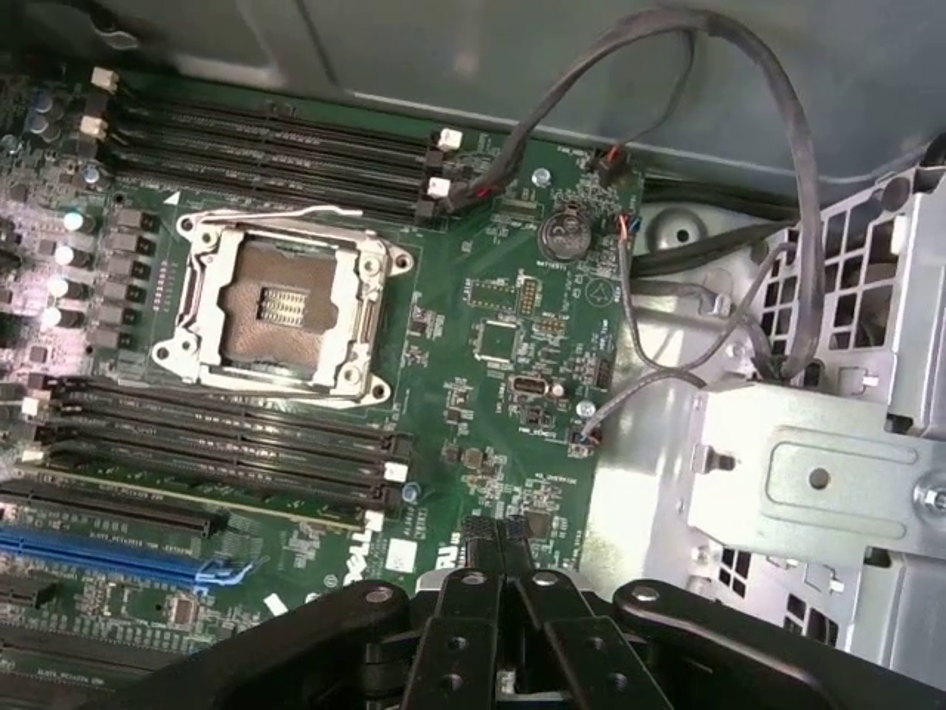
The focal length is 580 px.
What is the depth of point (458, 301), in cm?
25.0
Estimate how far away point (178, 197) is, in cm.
24.9
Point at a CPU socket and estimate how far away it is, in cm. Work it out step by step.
Location: (281, 299)
Opposite edges: (185, 285), (377, 318)
Size in pixels = √((377 − 185)² + (318 − 285)²) = 195 px
True size ≈ 8.3 cm
Distance = focal length × true size / size in pixels = 580 × 8.3 / 195 = 24.7 cm
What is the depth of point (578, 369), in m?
0.249
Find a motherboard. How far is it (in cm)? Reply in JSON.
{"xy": [277, 366], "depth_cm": 24.6}
